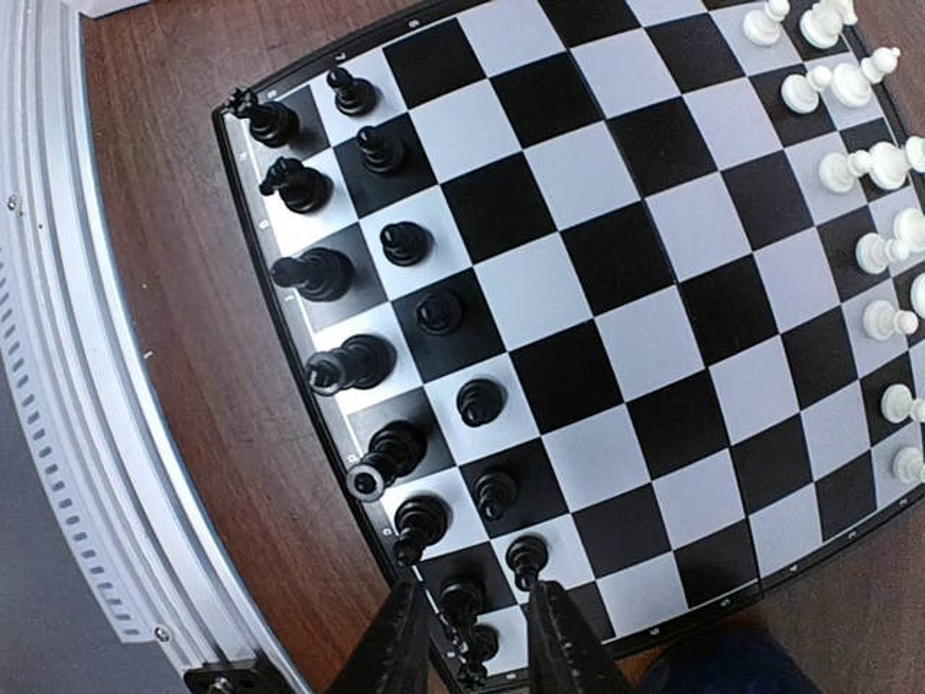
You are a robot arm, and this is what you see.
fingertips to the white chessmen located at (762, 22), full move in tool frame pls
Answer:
111 mm right; 146 mm up; 114 mm forward
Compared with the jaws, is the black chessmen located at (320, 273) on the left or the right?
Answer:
left
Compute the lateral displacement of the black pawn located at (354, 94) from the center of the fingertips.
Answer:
43 mm left
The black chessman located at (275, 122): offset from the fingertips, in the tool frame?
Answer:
75 mm left; 98 mm up; 118 mm forward
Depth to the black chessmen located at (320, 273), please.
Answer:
158 mm
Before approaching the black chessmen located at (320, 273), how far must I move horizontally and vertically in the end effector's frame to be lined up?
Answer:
52 mm left; 45 mm up
